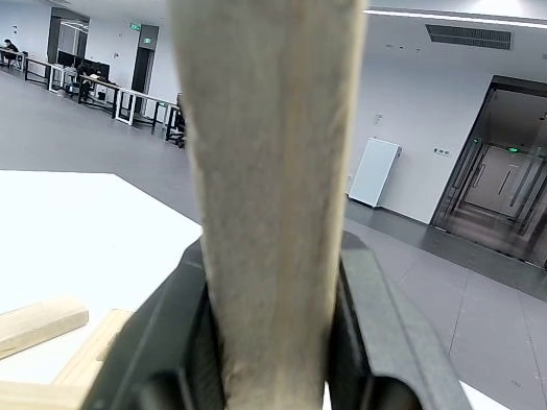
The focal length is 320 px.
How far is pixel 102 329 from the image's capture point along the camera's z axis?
0.29 meters

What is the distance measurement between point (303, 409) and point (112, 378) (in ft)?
0.13

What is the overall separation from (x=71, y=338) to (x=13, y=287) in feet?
0.34

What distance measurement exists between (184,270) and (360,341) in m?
0.04

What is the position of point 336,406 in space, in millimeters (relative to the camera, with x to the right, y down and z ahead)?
(13, 40, 63)

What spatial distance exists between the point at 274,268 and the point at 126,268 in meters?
0.43

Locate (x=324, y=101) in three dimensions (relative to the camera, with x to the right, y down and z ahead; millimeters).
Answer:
(8, -17, 52)

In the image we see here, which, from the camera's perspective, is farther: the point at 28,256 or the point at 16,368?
the point at 28,256

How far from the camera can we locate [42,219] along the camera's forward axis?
0.49 m

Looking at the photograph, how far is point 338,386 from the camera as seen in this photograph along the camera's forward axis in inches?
2.40

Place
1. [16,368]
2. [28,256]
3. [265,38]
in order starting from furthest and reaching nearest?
[28,256]
[16,368]
[265,38]

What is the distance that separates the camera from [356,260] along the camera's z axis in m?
0.07

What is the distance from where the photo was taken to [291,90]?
52 millimetres

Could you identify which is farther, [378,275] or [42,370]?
[42,370]

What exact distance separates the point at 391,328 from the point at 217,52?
0.06 metres

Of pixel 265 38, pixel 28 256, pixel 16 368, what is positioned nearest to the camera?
pixel 265 38

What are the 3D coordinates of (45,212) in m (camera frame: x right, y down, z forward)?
(-0.360, 0.012, 0.511)

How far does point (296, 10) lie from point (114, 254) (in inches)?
18.71

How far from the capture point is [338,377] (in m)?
0.06

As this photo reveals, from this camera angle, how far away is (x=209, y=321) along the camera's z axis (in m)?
0.06

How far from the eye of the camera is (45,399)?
18.7cm

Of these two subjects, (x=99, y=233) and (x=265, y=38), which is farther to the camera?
(x=99, y=233)

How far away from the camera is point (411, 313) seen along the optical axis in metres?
0.06
